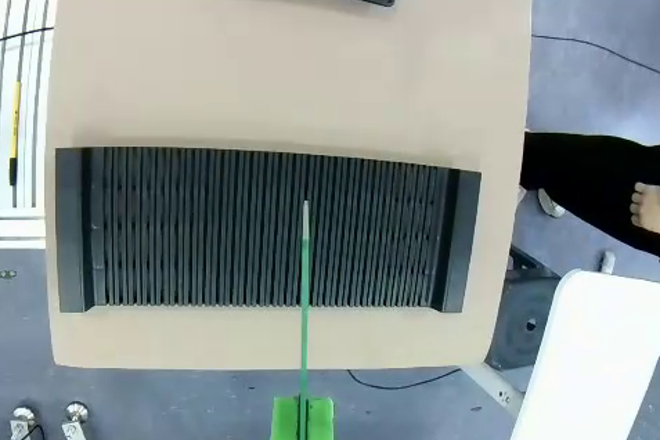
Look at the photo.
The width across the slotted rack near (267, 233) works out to 17.6 centimeters.
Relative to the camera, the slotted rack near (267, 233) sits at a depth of 55.2 centimeters.
